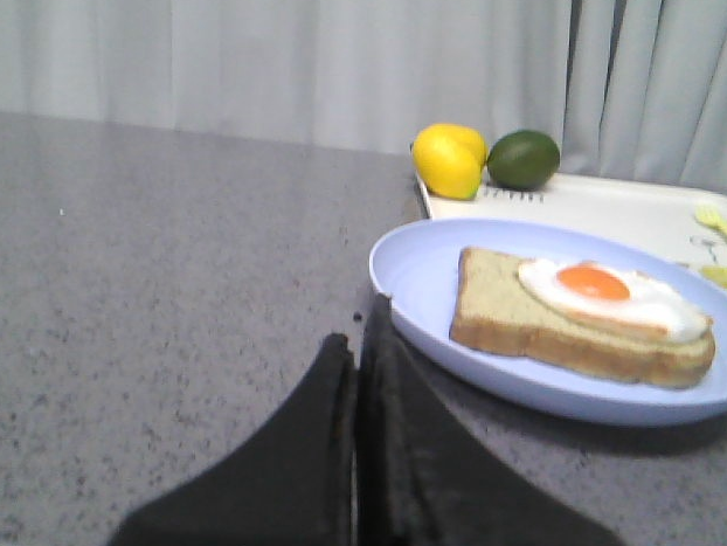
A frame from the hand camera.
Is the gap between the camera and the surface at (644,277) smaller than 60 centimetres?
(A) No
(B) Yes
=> B
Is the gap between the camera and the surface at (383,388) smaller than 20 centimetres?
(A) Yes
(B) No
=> A
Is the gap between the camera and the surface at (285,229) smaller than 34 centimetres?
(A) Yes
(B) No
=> B
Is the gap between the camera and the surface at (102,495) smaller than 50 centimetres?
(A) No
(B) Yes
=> B
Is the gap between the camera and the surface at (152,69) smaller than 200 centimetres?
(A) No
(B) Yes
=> B
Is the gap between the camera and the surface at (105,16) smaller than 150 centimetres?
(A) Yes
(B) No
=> A
